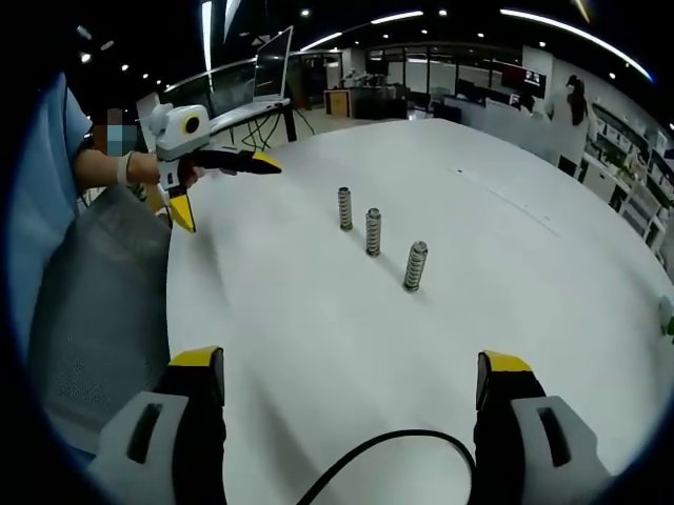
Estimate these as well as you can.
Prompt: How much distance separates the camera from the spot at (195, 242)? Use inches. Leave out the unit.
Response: 12.0

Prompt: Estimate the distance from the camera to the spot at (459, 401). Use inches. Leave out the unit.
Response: 5.3

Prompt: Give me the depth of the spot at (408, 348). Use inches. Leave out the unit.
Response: 6.9

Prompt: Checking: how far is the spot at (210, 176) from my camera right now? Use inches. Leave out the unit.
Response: 20.8

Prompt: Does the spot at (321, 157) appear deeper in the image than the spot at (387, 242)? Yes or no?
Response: Yes.

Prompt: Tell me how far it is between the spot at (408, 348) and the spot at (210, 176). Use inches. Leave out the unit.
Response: 25.5

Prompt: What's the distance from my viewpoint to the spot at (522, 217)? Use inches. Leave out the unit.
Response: 11.8

